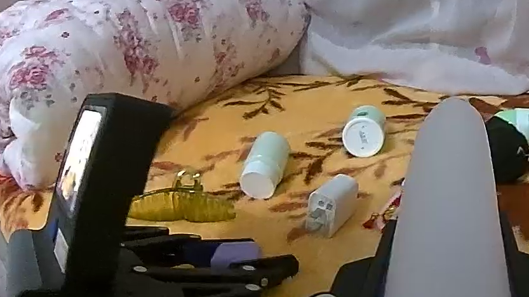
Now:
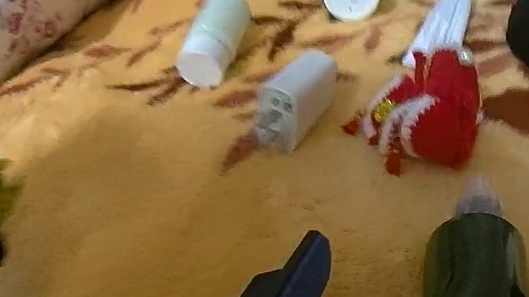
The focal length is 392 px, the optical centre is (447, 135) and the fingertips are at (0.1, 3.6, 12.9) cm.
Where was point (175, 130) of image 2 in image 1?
[245, 221]
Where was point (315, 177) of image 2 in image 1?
[348, 249]
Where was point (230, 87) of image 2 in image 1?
[279, 199]
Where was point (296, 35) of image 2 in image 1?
[324, 167]
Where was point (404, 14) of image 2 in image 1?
[401, 152]
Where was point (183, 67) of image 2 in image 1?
[244, 183]
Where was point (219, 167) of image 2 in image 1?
[284, 241]
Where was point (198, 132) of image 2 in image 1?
[261, 224]
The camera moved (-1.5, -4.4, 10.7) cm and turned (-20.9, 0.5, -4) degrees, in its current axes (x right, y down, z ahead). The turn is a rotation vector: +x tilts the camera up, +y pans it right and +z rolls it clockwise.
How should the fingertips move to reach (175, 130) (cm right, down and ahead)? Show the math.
In image 1: (245, 221)
Lens distortion: too large to triangulate
Estimated depth ≈ 18.1 cm
Right of the camera ≈ -15.3 cm
Down from the camera ≈ -0.3 cm
Offset = (right, down, depth) - fingertips = (-15.3, -0.3, 18.1) - (0.1, 3.6, 12.9) = (-15.4, -3.9, 5.2) cm
Between the fingers? no
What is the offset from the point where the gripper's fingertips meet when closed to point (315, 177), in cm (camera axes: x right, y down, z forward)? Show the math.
In image 1: (348, 249)
Lens distortion: too large to triangulate
Estimated depth ≈ 17.5 cm
Right of the camera ≈ -6.2 cm
Down from the camera ≈ 2.0 cm
Offset = (right, down, depth) - fingertips = (-6.2, 2.0, 17.5) - (0.1, 3.6, 12.9) = (-6.3, -1.6, 4.6) cm
Between the fingers? no
